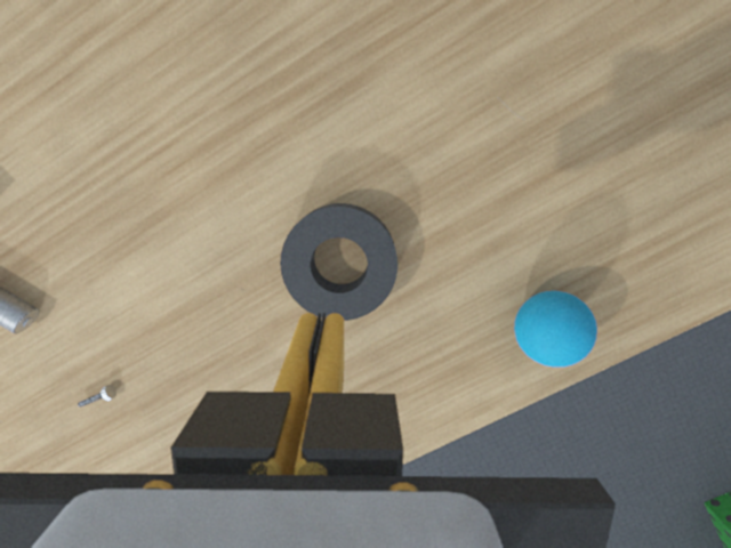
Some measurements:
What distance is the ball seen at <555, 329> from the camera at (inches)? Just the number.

8.7

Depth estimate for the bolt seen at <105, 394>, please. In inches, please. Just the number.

10.7

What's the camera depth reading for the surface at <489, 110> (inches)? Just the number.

9.1

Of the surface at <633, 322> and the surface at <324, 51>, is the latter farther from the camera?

Nope.

